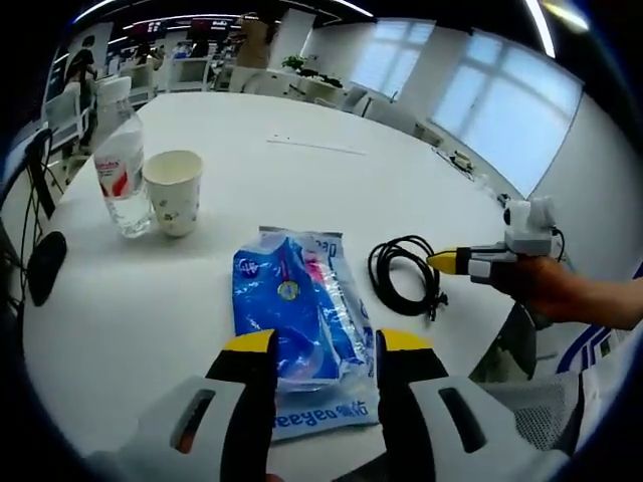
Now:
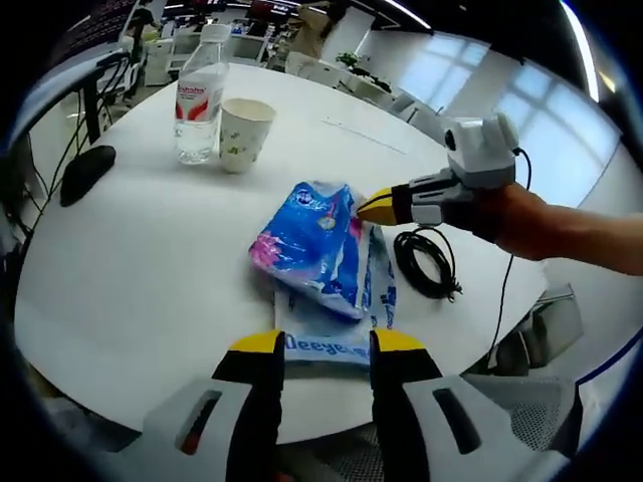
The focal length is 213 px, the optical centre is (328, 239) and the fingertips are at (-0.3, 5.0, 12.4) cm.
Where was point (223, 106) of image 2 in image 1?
[145, 172]
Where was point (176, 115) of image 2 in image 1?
[103, 193]
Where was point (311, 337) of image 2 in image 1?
[291, 410]
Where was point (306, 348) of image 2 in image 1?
[286, 424]
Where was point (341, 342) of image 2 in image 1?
[322, 407]
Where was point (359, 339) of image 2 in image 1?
[342, 396]
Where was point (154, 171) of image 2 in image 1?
[103, 251]
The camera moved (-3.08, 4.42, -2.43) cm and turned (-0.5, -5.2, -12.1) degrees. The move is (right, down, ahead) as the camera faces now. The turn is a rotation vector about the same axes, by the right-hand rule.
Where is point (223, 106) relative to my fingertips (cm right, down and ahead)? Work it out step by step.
In image 1: (145, 172)
Lens distortion: too large to triangulate
Depth by eye ≈ 17.9 cm
Right of the camera ≈ -11.5 cm
Down from the camera ≈ -14.6 cm
Offset = (right, down, depth) - fingertips = (-11.5, -14.6, 17.9) - (-0.3, 5.0, 12.4) = (-11.2, -19.6, 5.5) cm
Between the fingers? no
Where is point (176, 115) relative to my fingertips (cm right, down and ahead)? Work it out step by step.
In image 1: (103, 193)
Lens distortion: too large to triangulate
Depth by eye ≈ 15.8 cm
Right of the camera ≈ -16.7 cm
Down from the camera ≈ -13.6 cm
Offset = (right, down, depth) - fingertips = (-16.7, -13.6, 15.8) - (-0.3, 5.0, 12.4) = (-16.4, -18.6, 3.4) cm
Between the fingers? no
